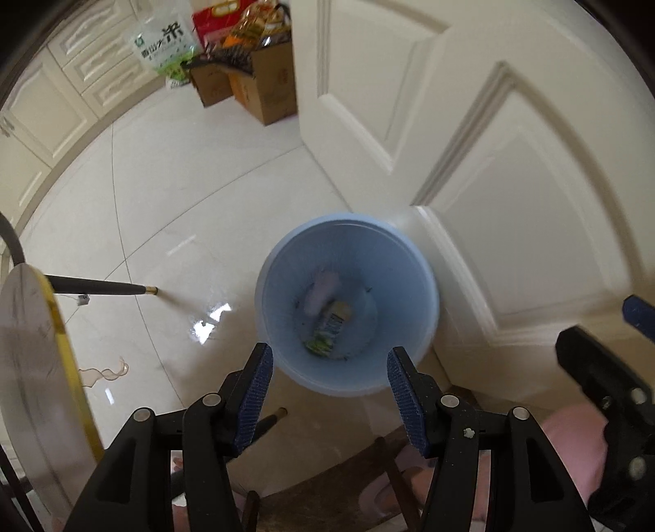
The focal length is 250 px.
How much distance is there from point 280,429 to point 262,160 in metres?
0.697

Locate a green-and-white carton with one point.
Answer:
(330, 330)

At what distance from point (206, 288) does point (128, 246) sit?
0.326 m

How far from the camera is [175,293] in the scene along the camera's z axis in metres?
0.568

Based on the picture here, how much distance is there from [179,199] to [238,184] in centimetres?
18.8

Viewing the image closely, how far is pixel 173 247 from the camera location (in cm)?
59.4

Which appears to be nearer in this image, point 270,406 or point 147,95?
point 270,406

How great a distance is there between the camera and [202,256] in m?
0.590

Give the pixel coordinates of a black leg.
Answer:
[102,287]

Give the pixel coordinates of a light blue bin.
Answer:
[393, 262]

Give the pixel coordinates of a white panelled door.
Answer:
(512, 164)

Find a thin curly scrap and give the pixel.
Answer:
(107,373)

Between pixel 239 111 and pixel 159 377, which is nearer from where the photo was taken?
pixel 159 377

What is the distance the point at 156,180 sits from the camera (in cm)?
63.9

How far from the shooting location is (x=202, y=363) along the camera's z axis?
0.533m

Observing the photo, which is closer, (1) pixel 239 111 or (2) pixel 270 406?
(2) pixel 270 406

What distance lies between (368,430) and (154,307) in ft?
2.025

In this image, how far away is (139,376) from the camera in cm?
51.2

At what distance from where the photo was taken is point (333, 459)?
0.488m

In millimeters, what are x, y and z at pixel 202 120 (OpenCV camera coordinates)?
(-443, -559, 692)

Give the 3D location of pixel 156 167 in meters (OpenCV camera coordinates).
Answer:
(-0.573, -0.374, 0.651)

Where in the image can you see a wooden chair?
[398, 481]

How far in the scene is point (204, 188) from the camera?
0.629 metres
